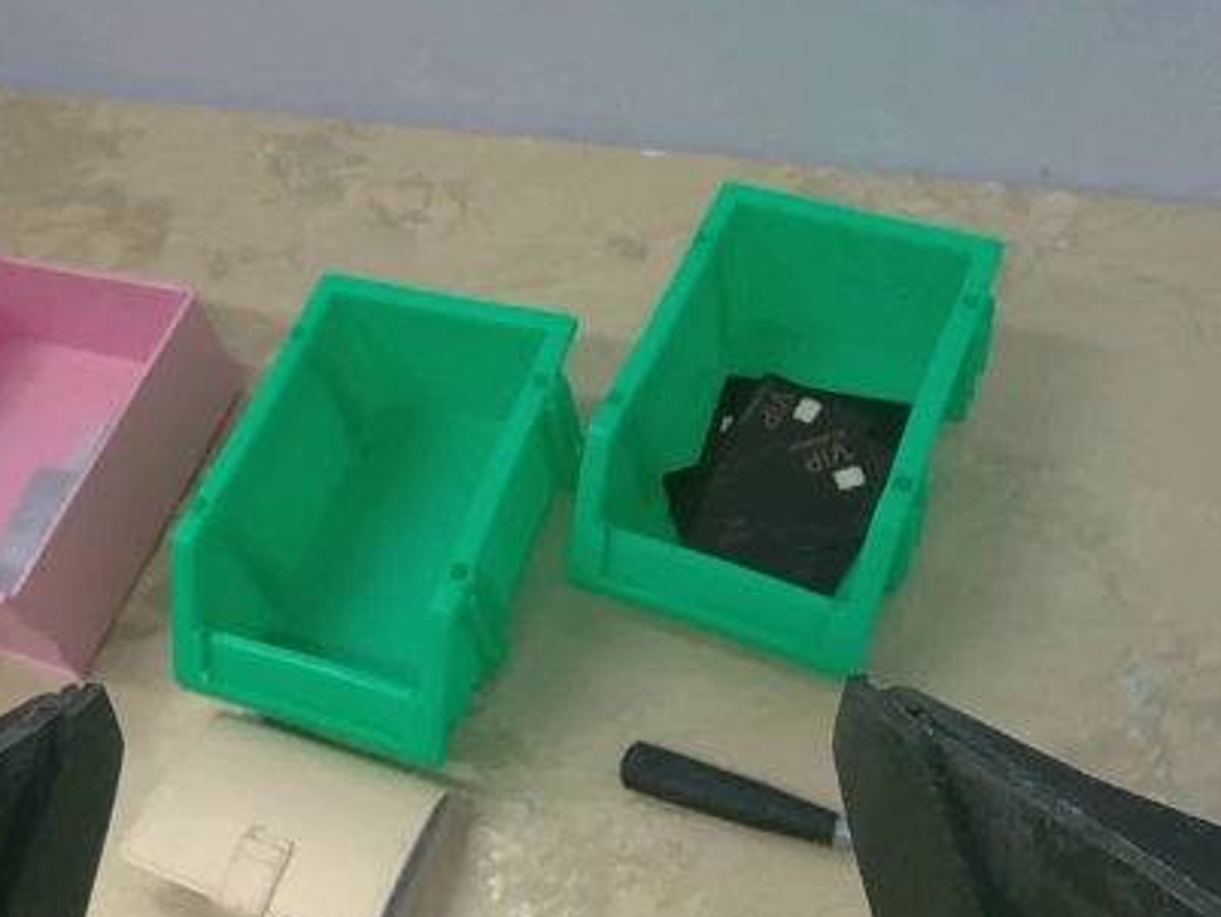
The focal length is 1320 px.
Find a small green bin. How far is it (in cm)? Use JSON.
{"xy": [833, 296], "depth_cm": 57.5}
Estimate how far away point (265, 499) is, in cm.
55.3
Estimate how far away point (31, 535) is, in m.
0.621
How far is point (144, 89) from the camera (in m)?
0.812
